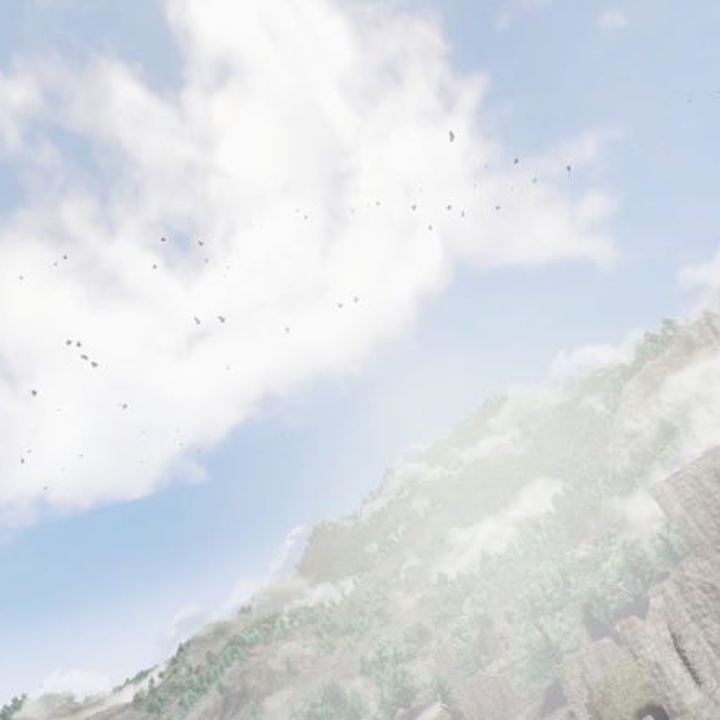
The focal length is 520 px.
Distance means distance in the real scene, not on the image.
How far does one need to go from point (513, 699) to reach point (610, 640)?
29.9 meters

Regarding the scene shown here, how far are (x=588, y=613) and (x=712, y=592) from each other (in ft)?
177

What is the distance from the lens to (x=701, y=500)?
3651 centimetres

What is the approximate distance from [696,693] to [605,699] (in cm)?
958

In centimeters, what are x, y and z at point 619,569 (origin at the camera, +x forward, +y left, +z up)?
(7336, -3843, -3083)

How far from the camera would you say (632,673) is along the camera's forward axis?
30.8 metres

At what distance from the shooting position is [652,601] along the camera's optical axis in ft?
94.0

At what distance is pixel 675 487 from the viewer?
37949mm

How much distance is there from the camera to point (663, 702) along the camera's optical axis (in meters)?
23.9

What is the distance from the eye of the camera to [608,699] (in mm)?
31044

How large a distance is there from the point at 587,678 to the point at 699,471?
24.0m

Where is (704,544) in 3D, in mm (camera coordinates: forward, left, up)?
(35903, -25170, -13500)

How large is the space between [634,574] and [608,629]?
28.6ft

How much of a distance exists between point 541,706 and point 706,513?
4711 cm

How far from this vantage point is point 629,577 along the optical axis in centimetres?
7276

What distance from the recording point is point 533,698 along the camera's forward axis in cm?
6959

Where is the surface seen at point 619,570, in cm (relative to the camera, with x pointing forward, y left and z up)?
(7318, -3834, -3099)

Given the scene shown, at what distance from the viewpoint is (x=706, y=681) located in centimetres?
2585
